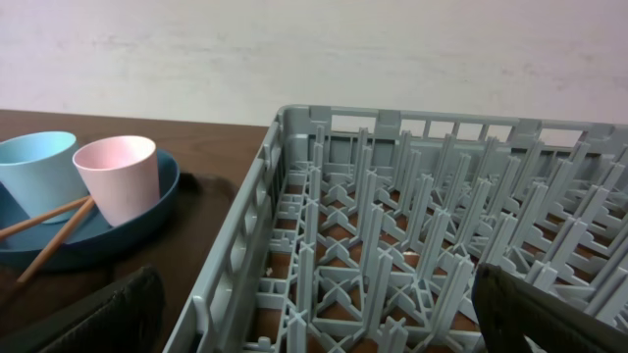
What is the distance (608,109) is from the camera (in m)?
0.53

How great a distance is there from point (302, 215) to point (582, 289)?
10.53 inches

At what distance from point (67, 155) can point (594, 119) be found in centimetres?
76.8

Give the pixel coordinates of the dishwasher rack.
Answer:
(412, 197)

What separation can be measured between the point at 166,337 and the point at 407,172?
0.30 metres

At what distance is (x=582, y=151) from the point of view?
15.43 inches

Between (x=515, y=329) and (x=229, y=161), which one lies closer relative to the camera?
(x=515, y=329)

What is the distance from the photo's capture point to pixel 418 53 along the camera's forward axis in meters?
0.51

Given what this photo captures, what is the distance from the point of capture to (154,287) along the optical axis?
0.09 meters

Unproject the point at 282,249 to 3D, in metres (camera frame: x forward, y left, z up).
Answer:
(0.325, 0.030, -0.076)

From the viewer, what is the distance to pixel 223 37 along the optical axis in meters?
0.53

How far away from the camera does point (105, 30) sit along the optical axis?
546 mm

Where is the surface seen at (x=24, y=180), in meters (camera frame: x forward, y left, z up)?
(0.307, 0.279, -0.006)

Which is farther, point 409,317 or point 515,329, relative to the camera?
point 409,317

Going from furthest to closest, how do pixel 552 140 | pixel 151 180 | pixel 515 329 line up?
pixel 552 140, pixel 151 180, pixel 515 329

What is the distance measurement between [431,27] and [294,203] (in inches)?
13.91

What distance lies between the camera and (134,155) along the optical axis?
0.34 m

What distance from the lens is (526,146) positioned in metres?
0.39
